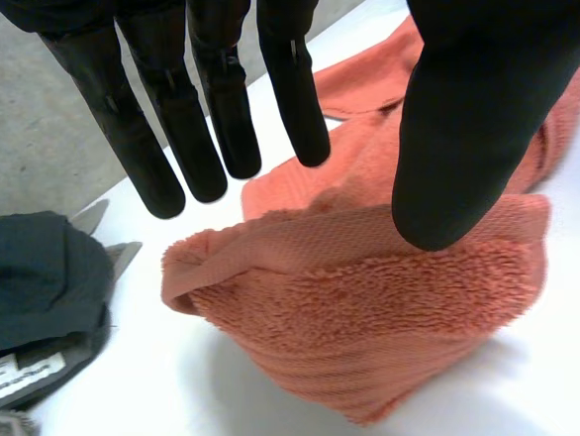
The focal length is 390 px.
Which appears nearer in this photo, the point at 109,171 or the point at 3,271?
the point at 3,271

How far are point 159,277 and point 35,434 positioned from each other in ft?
0.436

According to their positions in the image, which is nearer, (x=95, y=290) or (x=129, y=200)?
(x=95, y=290)

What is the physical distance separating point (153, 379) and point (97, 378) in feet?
0.164

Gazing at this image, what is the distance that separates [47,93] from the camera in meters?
0.574

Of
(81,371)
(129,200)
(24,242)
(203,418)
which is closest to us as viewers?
(203,418)

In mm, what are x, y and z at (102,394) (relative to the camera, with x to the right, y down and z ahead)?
(-118, 111, 236)

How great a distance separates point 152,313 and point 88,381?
60mm

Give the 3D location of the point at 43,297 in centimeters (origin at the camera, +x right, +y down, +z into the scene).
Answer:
(-20.8, 6.7, 31.8)

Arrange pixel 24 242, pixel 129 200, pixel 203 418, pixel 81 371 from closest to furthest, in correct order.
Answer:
pixel 203 418, pixel 81 371, pixel 24 242, pixel 129 200

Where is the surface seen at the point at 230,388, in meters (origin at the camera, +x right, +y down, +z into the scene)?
(-0.032, 0.090, 0.201)

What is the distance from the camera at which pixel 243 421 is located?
0.597ft

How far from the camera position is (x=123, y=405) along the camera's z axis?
22.2 centimetres

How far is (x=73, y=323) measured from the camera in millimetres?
279

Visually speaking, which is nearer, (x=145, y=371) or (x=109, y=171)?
(x=145, y=371)

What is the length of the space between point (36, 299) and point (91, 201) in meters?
0.374

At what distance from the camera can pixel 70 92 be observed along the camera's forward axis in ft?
1.945

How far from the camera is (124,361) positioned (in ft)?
0.831

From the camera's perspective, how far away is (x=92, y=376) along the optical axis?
0.832 feet

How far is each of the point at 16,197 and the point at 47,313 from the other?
0.384 meters

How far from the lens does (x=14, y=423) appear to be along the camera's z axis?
22.2 cm

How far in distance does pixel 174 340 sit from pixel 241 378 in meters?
0.068

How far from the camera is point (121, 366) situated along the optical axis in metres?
0.251
